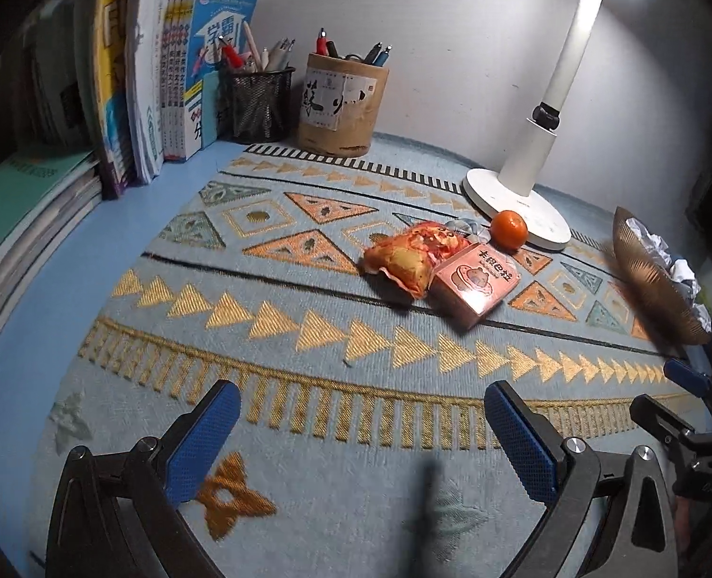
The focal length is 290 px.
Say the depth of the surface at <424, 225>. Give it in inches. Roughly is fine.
roughly 8 in
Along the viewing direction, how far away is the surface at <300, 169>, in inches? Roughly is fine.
roughly 11 in
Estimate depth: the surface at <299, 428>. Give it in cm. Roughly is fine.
roughly 12 cm
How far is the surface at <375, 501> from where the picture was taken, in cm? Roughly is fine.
roughly 10 cm
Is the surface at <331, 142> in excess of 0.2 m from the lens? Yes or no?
yes
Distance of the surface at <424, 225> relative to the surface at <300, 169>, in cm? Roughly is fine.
roughly 15 cm
